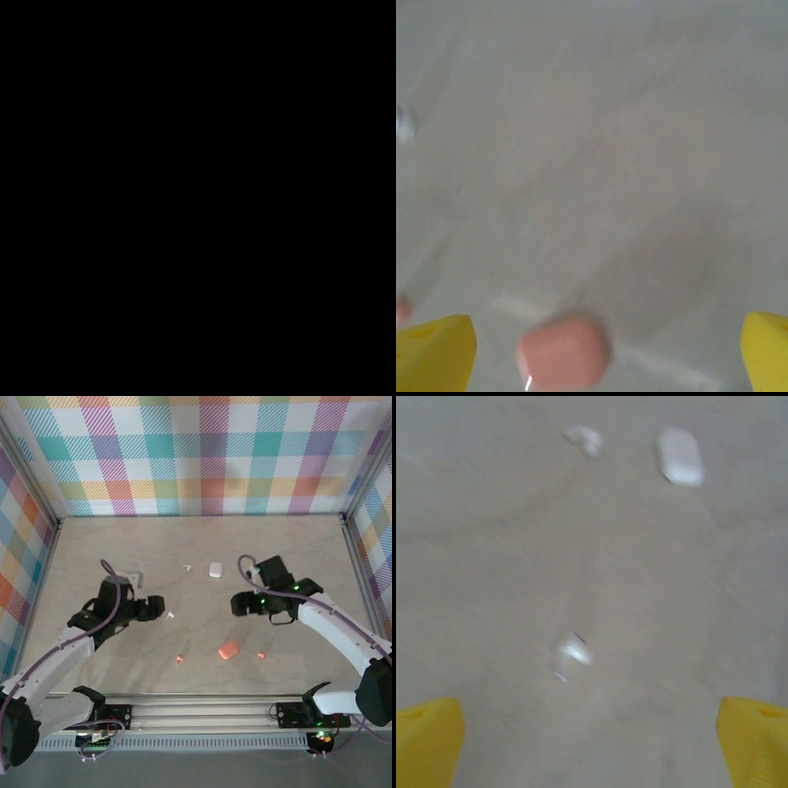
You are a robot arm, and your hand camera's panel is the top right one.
To reach the coral case @ [563, 355], the hand has to go left.
The axial distance from the jaws to the coral case @ [563, 355] is 0.091 m.
